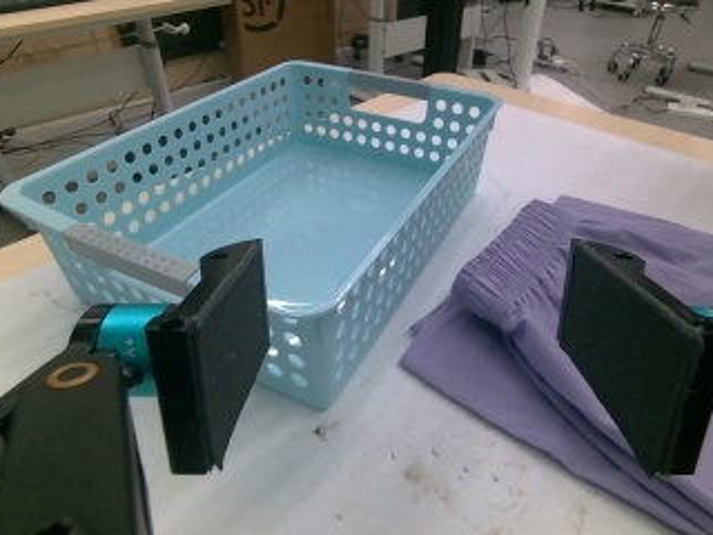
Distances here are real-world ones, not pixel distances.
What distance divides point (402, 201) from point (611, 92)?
2.64 metres

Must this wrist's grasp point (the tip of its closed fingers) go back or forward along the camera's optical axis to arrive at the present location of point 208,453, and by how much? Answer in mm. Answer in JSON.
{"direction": "back", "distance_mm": 34}

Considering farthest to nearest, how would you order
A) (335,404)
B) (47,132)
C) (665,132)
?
1. (47,132)
2. (665,132)
3. (335,404)

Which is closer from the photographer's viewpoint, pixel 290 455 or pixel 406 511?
pixel 406 511

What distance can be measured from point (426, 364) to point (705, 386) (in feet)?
0.69

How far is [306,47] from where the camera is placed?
2490 mm

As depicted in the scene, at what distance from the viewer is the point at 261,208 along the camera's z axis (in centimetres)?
40.7

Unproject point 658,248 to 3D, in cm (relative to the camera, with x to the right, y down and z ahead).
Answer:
(20.5, -1.3, 31.9)

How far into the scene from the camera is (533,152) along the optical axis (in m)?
0.51

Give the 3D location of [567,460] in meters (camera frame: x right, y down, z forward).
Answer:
(0.103, 0.094, 0.231)

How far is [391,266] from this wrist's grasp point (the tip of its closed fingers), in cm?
15.2

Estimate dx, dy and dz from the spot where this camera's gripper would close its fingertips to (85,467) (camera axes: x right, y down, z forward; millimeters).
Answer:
(-42, 19, -60)

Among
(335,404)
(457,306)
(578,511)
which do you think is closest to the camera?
(578,511)

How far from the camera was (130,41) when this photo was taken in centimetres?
173.7

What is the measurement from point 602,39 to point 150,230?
11.936 ft

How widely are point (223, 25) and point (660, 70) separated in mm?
2438

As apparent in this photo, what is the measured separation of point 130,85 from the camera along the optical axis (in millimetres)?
1748

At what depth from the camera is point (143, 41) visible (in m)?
1.67

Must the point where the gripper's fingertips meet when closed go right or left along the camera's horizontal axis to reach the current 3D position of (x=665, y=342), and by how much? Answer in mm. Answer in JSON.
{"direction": "right", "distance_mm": 35}

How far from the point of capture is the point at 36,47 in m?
1.61

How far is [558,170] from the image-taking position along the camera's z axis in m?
0.48

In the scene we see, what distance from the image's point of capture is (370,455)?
23.6cm

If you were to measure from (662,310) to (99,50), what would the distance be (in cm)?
197.8

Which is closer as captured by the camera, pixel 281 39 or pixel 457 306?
pixel 457 306

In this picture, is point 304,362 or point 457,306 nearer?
point 304,362

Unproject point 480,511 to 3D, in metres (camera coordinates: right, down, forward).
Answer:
(0.056, 0.109, 0.214)

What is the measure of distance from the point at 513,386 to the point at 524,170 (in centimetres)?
27.8
